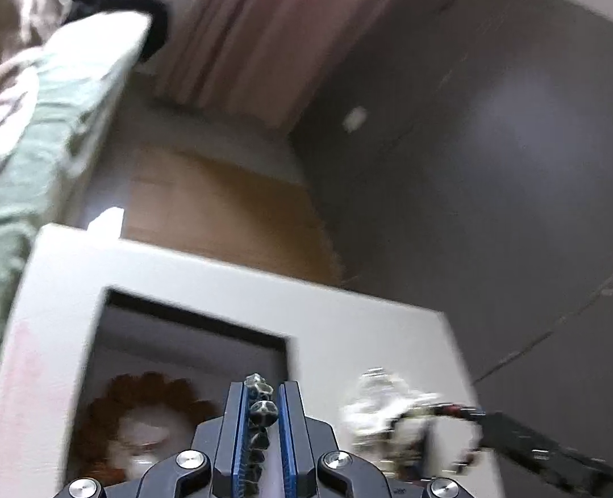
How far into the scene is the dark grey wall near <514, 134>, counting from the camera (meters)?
0.722 metres
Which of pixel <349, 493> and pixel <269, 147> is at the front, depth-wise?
pixel <349, 493>
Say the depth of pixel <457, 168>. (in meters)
0.860 metres
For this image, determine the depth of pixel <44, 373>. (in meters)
0.142 metres
